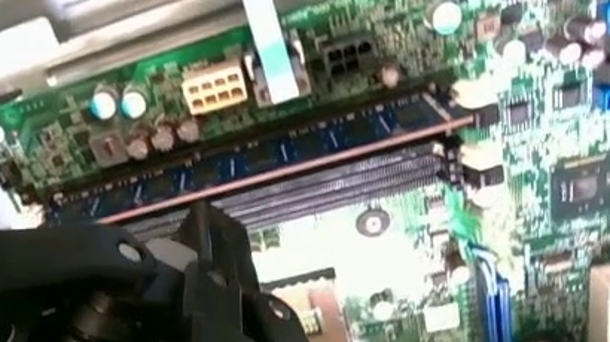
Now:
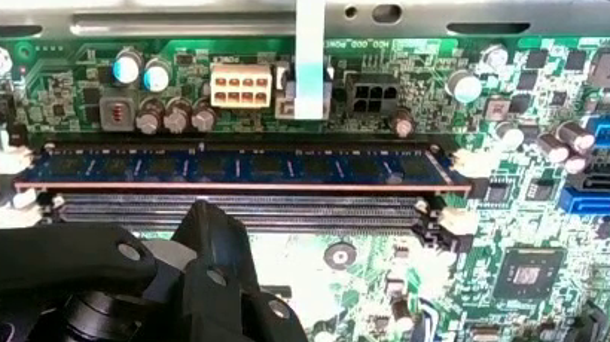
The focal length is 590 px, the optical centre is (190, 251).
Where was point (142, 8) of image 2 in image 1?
[105, 42]
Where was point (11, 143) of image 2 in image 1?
[24, 203]
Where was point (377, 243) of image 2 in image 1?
[408, 199]
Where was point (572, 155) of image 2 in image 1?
[585, 49]
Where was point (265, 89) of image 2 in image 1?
[239, 83]
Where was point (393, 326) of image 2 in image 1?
[452, 279]
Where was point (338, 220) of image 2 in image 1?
[357, 189]
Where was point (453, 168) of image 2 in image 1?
[454, 103]
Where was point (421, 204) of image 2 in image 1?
[438, 148]
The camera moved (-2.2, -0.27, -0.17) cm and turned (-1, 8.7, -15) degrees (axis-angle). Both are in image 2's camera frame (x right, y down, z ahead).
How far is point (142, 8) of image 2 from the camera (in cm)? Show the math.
Match in image 1: (105, 42)
Lens distortion: small
Without the rotation = (105, 42) rotated by (1, -8.7, 15) degrees = (72, -3)
Parallax in x = 72 - 142 = -70 px
Pixels from centre = 72 - 190 = -118 px
Depth = (focal length * move right - pixels from centre * move ahead) / parallax = (590 * (-2.2) - (-118) * (-0.17)) / (-70) = (-1298 - 20.06) / (-70) = -1318.06 / (-70) = 18.8 cm
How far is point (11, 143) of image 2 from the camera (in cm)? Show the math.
Match in image 1: (24, 203)
Lens distortion: small
Without the rotation = (24, 203) rotated by (1, -8.7, 15) degrees = (-56, 134)
Parallax in x = -56 - 11 = -67 px
Pixels from centre = -56 - 190 = -246 px
Depth = (focal length * move right - pixels from centre * move ahead) / parallax = (590 * (-2.2) - (-246) * (-0.17)) / (-67) = (-1298 - 41.82) / (-67) = -1339.82 / (-67) = 20.0 cm
